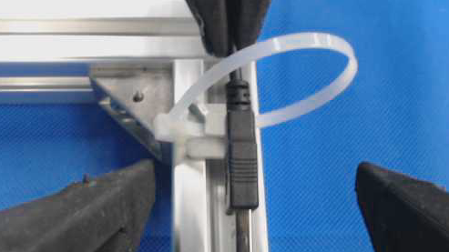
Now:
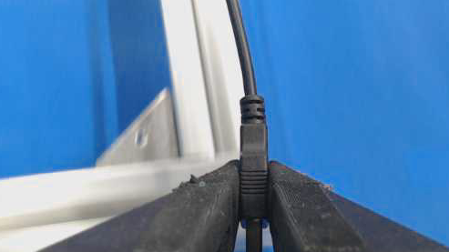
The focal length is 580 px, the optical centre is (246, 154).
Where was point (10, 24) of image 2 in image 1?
out of view
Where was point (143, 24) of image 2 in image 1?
out of view
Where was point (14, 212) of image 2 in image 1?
out of view
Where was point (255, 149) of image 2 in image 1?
moved
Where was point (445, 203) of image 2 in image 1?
out of view
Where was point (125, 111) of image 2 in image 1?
out of view
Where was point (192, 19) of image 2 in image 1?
out of view
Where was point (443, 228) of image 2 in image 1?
out of view
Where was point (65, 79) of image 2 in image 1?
out of view
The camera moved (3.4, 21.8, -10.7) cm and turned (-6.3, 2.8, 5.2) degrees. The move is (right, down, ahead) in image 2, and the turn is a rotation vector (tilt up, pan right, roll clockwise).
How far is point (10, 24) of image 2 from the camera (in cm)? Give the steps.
Match in image 1: out of view, so can't triangulate
Depth ≈ 25.2 cm
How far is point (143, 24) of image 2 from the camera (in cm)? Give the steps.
Match in image 1: out of view, so can't triangulate
Depth ≈ 25.8 cm
